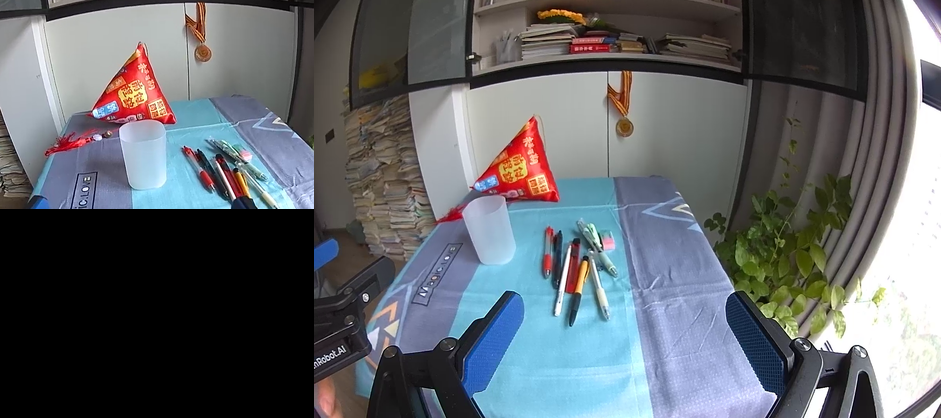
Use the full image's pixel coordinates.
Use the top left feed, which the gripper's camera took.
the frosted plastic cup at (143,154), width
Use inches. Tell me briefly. That'd be about 2.6in.
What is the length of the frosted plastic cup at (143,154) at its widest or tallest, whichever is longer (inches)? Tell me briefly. It measures roughly 4.5in.
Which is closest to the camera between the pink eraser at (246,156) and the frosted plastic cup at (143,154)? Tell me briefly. The frosted plastic cup sits closer.
